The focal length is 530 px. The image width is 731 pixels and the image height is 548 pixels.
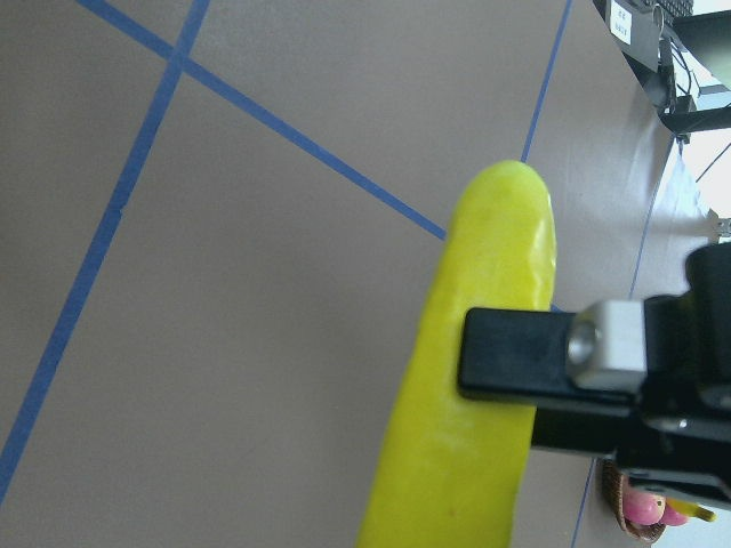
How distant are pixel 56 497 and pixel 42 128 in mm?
213

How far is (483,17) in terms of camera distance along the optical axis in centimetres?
54.4

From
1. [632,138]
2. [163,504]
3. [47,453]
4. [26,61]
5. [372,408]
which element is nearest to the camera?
[26,61]

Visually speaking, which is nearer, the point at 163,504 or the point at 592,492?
the point at 163,504

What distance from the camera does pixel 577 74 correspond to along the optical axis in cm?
68.5

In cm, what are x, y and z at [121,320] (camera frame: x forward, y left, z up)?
(32.8, 15.1, -2.7)

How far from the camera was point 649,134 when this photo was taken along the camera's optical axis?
86.4 cm

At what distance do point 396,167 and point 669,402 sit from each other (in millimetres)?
398

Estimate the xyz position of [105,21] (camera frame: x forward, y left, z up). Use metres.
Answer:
(0.306, 0.151, 0.148)

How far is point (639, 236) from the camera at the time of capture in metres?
0.876

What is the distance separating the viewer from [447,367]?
0.130 meters

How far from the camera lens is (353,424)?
18.57 inches

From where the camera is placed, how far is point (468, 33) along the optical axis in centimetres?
52.9

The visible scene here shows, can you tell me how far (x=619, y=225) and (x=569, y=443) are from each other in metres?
0.767

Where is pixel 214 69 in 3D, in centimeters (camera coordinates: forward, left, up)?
(35.4, 10.1, 13.9)

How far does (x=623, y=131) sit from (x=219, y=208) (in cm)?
67.2

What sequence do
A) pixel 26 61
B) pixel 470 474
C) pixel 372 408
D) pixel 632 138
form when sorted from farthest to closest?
pixel 632 138 → pixel 372 408 → pixel 26 61 → pixel 470 474

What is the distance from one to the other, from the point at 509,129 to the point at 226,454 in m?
0.447

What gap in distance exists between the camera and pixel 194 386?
365 millimetres

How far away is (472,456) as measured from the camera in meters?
0.124

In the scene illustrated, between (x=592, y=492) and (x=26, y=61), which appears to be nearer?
(x=26, y=61)

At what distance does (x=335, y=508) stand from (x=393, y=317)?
17.6 centimetres

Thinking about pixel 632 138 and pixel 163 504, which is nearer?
pixel 163 504
